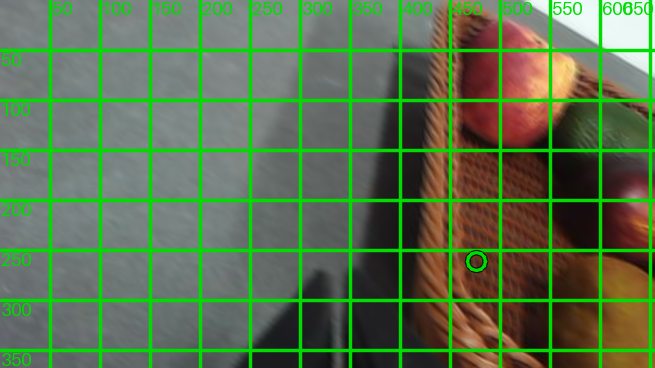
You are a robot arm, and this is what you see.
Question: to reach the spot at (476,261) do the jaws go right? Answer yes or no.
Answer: yes

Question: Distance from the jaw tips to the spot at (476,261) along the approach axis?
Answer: 0.18 m

